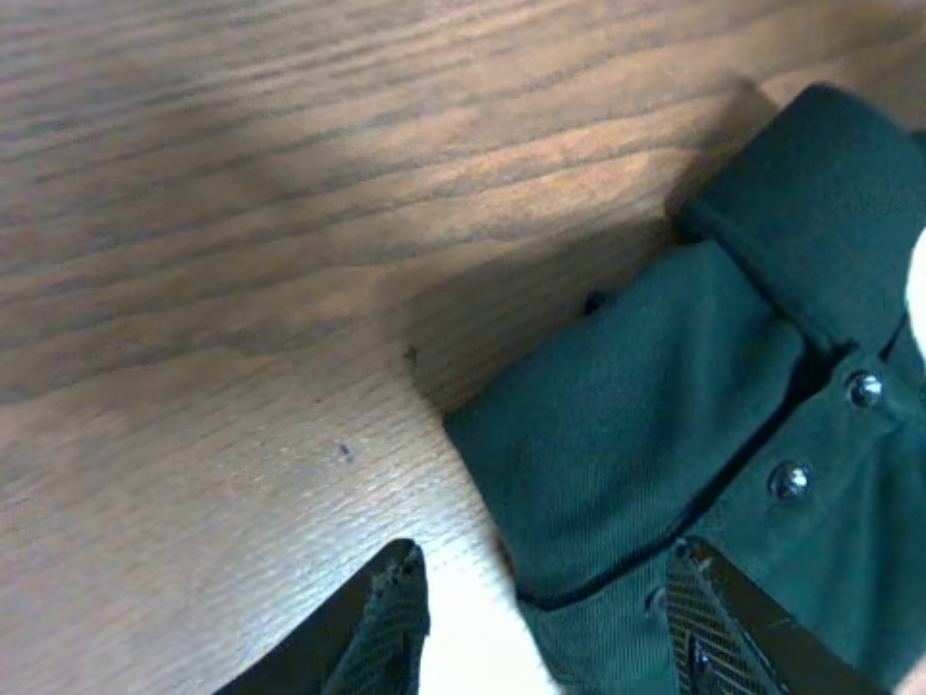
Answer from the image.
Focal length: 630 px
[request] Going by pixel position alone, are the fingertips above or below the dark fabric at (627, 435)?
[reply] In the picture, the fingertips are below the dark fabric at (627, 435).
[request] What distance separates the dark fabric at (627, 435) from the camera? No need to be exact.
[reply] Maybe 18 centimeters.
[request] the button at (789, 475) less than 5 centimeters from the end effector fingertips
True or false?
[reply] false
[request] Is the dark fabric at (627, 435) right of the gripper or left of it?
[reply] The answer is right.
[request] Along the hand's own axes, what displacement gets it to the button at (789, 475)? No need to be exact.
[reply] Move the gripper 7 centimeters right, 4 centimeters down and 7 centimeters forward.
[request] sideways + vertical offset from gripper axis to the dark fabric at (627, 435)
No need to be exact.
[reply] You'd move 2 centimeters right and 3 centimeters down.
